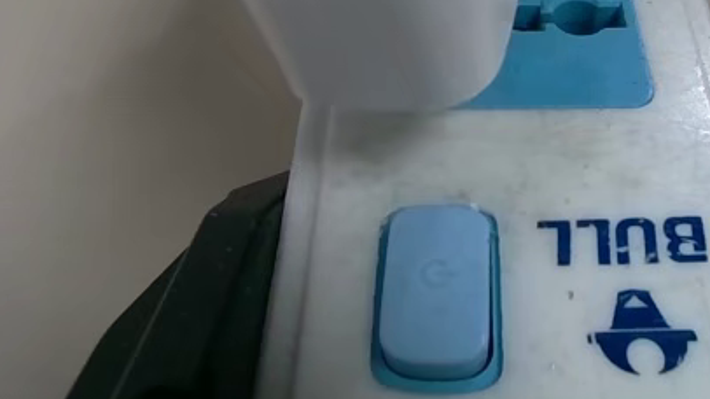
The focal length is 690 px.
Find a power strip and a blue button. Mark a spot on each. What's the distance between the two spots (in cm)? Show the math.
Power strip: at (616, 238), depth ~ 7.4 cm
Blue button: at (436, 293), depth ~ 6.9 cm
Gap in the image plane ~ 2.0 cm
Depth gap = 7.4 - 6.9 = 0.5 cm
Straight-line distance = sqrt(gap in the image plane**2 + depth gap**2) = sqrt(2.0**2 + 0.5**2) = 2.1 cm
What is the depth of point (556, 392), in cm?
6.6
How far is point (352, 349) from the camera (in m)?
0.069
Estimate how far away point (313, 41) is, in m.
0.066
